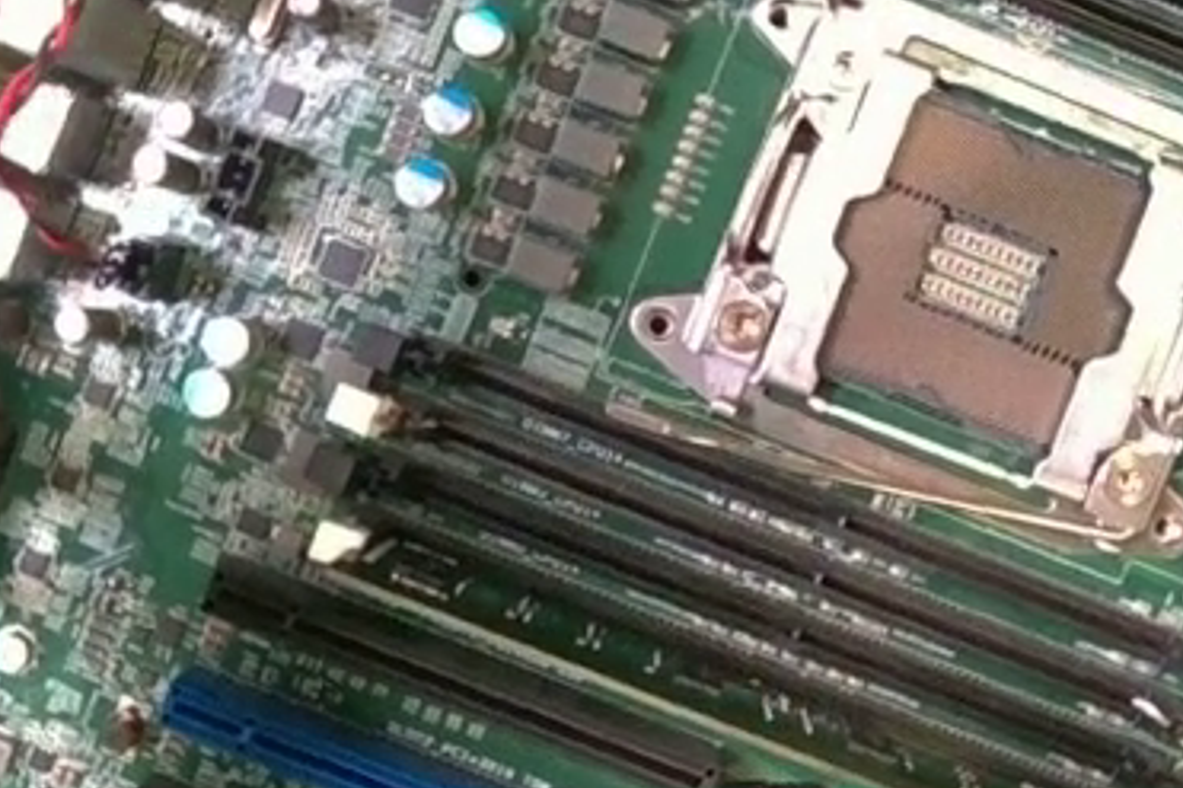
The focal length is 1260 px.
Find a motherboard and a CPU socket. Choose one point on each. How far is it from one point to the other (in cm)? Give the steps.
Motherboard: pixel (1066, 387), depth: about 21.4 cm
CPU socket: pixel (980, 237), depth: about 21.5 cm
Gap in the image plane: about 2.9 cm
Depth gap = 21.5 - 21.4 = 0.1 cm
Straight-line distance = sqrt(gap in the image plane^2 + depth gap^2) = sqrt(2.9^2 + 0.1^2) = 2.9 cm
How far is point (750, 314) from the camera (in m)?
0.211
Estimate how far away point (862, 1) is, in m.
0.210
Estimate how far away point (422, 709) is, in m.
0.219
